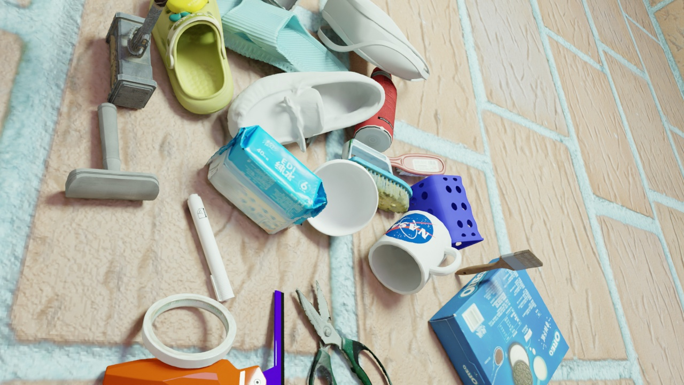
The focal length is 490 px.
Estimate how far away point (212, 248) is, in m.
0.57
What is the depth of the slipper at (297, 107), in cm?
69.3
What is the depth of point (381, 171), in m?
0.74
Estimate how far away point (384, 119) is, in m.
0.79
